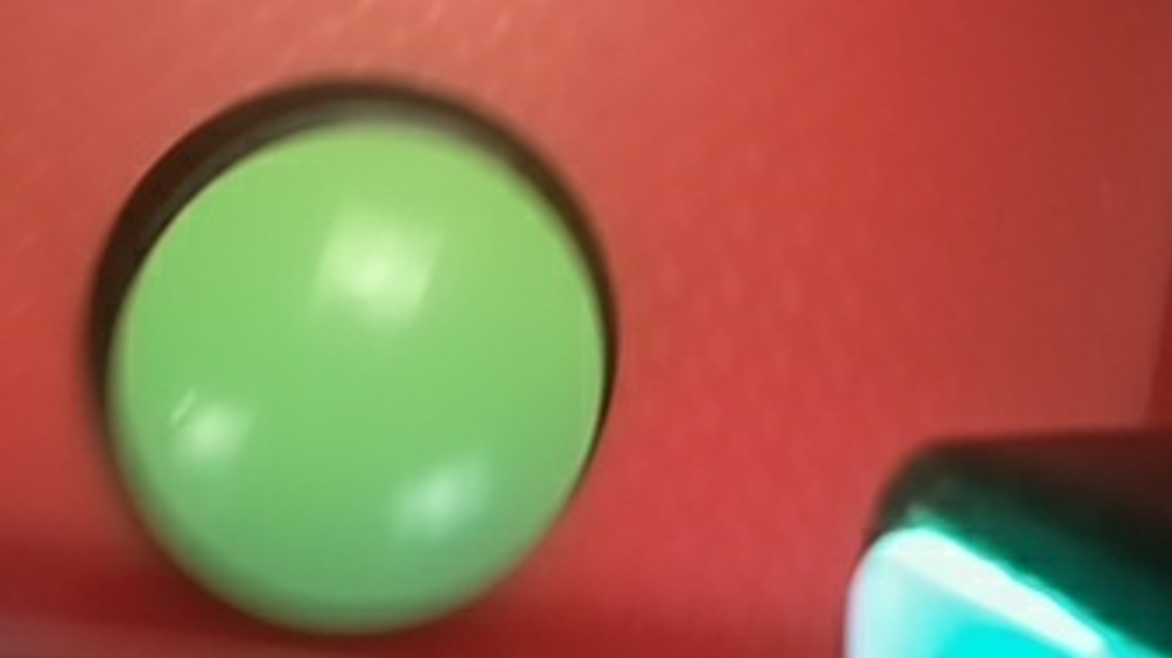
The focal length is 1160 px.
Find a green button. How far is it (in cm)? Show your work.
Location: (362, 351)
Edges: (176, 558), (540, 194)
Size in the image = √((540 − 176)² + (558 − 194)²) = 515 px
Physical size ≈ 7.4 cm
Distance = focal length × physical size / size in the image = 1160 × 7.4 / 515 = 16.7 cm
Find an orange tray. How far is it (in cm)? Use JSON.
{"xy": [921, 78], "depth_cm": 20.9}
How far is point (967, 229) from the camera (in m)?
0.211
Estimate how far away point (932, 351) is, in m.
0.210
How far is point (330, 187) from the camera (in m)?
0.164
